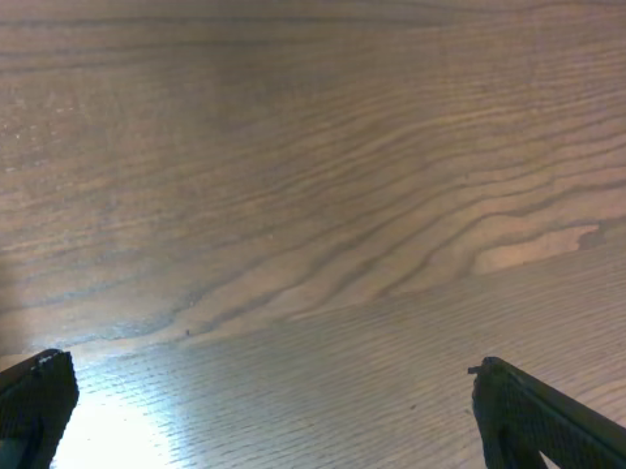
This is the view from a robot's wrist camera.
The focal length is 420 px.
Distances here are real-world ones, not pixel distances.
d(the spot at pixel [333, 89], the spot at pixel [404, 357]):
204 mm
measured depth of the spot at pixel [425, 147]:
327 mm
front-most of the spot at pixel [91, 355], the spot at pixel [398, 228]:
the spot at pixel [91, 355]
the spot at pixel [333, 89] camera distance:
305 mm
